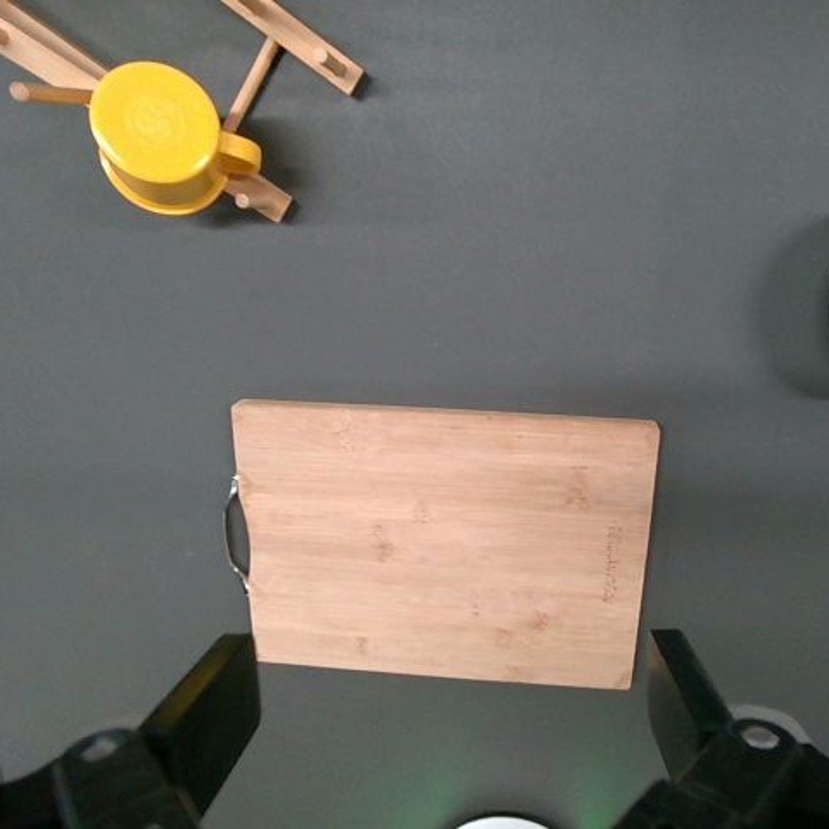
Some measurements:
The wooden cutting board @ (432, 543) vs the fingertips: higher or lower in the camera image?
higher

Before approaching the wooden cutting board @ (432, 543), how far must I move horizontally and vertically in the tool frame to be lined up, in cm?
left 4.3 cm, down 6.9 cm

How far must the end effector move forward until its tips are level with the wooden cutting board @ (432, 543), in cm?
approx. 37.3 cm

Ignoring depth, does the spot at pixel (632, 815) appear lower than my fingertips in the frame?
yes

